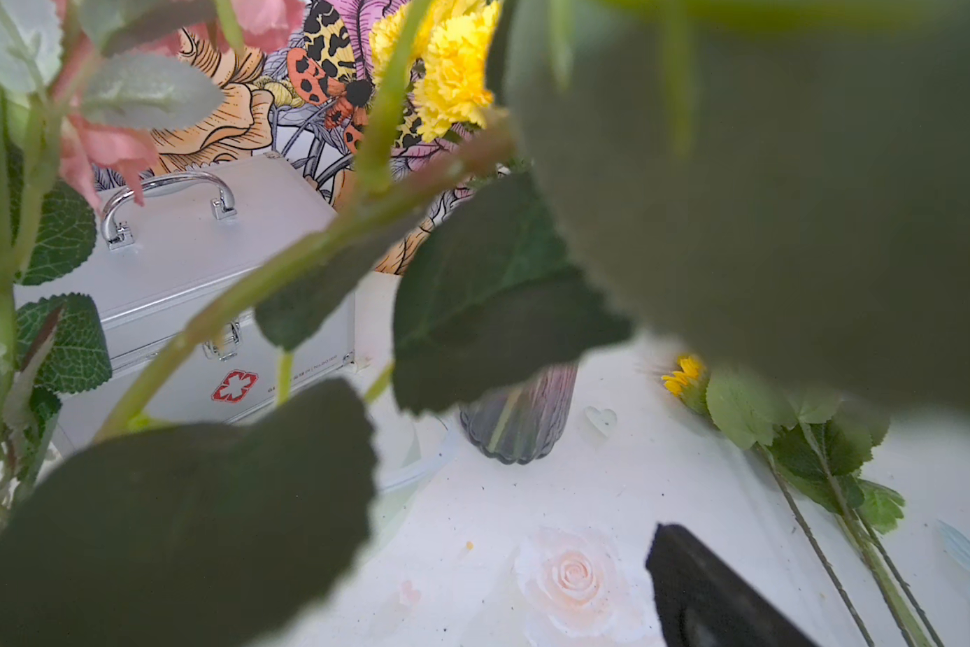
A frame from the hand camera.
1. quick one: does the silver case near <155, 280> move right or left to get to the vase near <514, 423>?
right
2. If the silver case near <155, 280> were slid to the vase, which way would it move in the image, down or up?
down
